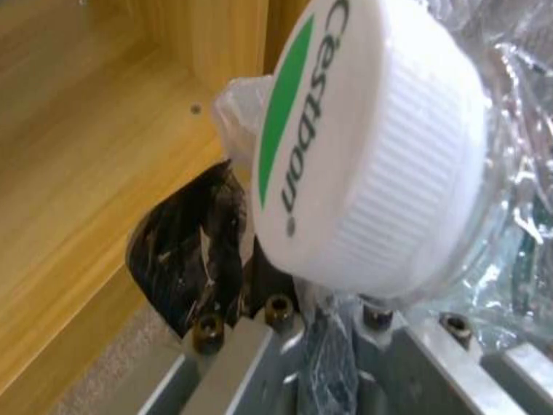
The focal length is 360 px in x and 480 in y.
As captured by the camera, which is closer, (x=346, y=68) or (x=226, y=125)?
(x=346, y=68)

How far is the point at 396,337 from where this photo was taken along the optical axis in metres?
0.10

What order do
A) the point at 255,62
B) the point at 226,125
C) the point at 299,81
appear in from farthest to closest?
1. the point at 255,62
2. the point at 226,125
3. the point at 299,81

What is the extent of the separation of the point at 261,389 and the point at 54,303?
34.1cm

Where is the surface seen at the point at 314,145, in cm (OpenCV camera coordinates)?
(1.0, -1.2, 9.3)

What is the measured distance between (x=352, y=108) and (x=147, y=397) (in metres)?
0.07

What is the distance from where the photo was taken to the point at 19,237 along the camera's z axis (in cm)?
37.1

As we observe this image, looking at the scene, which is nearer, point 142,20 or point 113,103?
point 113,103

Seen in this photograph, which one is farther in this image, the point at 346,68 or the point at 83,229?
the point at 83,229

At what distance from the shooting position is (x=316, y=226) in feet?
0.29

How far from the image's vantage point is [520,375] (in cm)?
7.8

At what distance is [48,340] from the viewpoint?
330 mm

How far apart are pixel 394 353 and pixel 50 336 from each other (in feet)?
1.14

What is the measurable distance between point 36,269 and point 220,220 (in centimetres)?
31.4

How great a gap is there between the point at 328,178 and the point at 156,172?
37.8 centimetres

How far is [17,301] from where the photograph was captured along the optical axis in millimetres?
342

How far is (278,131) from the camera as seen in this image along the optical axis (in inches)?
4.28

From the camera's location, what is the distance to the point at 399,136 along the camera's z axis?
8.0 cm

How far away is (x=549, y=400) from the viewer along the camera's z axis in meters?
0.07

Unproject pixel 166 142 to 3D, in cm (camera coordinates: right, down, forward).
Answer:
(-13.9, -6.2, 45.2)

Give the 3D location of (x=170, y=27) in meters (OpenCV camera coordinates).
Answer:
(-0.150, -0.191, 0.508)

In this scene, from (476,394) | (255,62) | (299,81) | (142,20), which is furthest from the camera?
(142,20)

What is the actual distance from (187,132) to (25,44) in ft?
0.85
